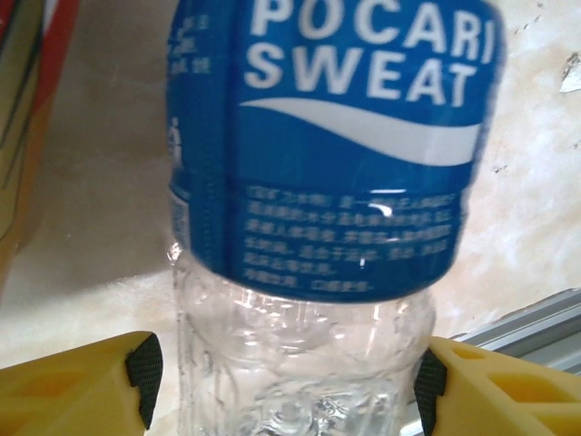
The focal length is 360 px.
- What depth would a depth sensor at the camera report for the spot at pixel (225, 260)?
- Close to 62 mm.
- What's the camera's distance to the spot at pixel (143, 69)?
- I'd say 94 mm.
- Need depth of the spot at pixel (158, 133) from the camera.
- 100 mm, roughly.
